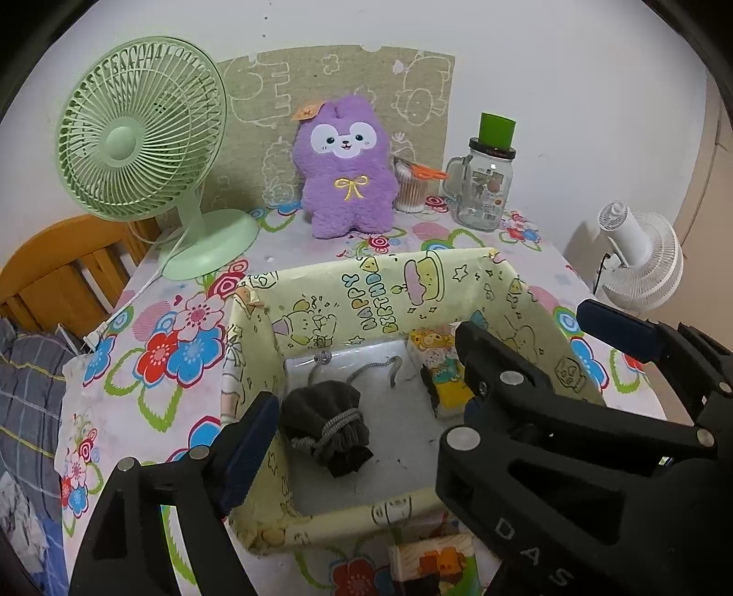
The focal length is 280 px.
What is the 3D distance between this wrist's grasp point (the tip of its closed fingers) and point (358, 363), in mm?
102

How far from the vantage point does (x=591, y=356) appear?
0.814 feet

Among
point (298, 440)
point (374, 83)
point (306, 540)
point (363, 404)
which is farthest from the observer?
point (374, 83)

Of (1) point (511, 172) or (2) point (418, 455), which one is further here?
(1) point (511, 172)

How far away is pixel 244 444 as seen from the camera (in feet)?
0.249

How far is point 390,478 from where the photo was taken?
0.175 meters

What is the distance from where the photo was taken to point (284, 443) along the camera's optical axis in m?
0.170

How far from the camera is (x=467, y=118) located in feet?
1.256

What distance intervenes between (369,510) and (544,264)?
1.342 feet

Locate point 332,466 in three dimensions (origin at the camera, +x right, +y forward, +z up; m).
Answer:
(-0.023, 0.158, -0.091)

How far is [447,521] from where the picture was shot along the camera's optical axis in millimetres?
154

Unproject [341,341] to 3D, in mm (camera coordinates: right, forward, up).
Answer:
(-22, 225, -17)

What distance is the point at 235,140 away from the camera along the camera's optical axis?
353 mm

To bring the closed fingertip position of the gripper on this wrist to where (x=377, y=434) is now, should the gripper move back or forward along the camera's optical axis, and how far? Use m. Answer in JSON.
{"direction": "forward", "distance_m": 0.066}

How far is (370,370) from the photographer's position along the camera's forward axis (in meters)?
0.230

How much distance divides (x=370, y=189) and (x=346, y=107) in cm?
14.5

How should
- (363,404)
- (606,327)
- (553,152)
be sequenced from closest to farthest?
(606,327) < (363,404) < (553,152)

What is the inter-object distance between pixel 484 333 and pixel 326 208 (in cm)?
30.9

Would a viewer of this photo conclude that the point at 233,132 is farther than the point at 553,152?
No

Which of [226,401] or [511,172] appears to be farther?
[511,172]

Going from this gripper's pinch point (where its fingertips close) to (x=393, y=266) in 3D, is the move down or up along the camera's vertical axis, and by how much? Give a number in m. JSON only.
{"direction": "up", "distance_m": 0.072}

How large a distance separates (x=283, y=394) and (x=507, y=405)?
6.91 inches

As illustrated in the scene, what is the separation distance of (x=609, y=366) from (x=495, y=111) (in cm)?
45.9

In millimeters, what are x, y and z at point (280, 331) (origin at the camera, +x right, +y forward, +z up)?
(-67, 205, -8)

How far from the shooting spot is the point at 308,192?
1.141 feet

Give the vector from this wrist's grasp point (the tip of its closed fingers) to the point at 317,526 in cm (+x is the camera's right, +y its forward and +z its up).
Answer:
(-1.9, -4.9, -4.0)

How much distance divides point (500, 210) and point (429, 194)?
15.5 cm
